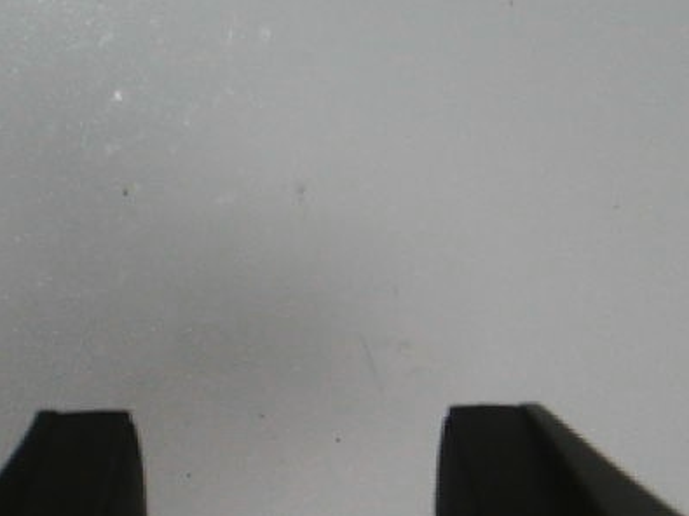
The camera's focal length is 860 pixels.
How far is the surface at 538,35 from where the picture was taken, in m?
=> 0.315 metres.
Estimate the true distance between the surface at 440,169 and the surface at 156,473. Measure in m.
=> 0.137 metres.
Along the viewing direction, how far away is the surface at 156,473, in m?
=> 0.262 metres.
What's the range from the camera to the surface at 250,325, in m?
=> 0.276 metres.
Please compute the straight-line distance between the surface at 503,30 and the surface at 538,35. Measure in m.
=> 0.013 metres.
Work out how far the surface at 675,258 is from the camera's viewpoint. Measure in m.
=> 0.305 metres.
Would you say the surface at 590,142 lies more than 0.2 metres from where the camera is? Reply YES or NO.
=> YES.
